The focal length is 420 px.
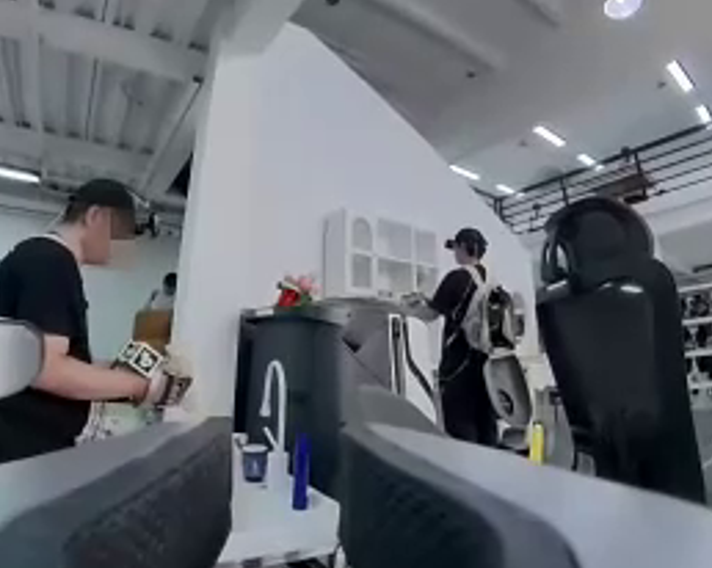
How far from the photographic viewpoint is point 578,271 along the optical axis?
0.80 meters

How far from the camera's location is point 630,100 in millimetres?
4994

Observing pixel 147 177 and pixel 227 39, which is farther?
pixel 147 177

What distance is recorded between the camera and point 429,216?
357.8 centimetres

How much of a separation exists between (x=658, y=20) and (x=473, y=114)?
123.37 inches

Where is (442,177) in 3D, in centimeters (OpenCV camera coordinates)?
(83.2, -97.9, 383.8)

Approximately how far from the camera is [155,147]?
123.45 inches

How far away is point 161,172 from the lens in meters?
3.23

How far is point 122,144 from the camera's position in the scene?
124.21 inches

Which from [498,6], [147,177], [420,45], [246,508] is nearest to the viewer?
[246,508]

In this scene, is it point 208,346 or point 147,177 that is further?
point 147,177

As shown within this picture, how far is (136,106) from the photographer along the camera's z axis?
261.8 centimetres

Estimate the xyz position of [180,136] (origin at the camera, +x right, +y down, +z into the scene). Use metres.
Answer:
(-1.235, -1.036, 2.657)

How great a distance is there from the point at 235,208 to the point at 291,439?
950 mm

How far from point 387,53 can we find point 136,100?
4465 mm

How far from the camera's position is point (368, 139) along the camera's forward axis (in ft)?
10.89

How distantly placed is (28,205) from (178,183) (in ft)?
5.48

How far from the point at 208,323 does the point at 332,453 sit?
0.69 meters

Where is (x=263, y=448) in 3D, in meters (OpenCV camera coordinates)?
(-0.250, 0.469, 1.141)

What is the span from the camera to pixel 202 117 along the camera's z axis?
173.0 cm

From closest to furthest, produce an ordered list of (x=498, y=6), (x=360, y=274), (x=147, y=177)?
1. (x=360, y=274)
2. (x=147, y=177)
3. (x=498, y=6)

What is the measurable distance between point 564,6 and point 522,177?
2.75 m
